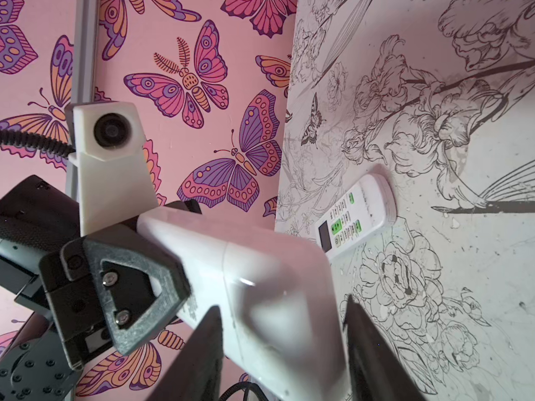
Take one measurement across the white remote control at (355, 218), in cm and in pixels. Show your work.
Real size ≈ 5.4 cm
Edge pixels: (343, 196), (367, 237)
Apparent size = √((367 - 343)² + (237 - 196)²) = 48 px
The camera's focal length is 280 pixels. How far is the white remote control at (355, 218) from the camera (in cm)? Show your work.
Depth = focal length × real size / apparent size = 280 × 5.4 / 48 = 31.5 cm
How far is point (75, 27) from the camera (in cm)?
50.4
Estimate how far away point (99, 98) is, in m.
0.547
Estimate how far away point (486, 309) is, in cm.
19.2
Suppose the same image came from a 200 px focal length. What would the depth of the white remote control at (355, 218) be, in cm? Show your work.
Depth = focal length × real size / apparent size = 200 × 5.4 / 48 = 22.5 cm
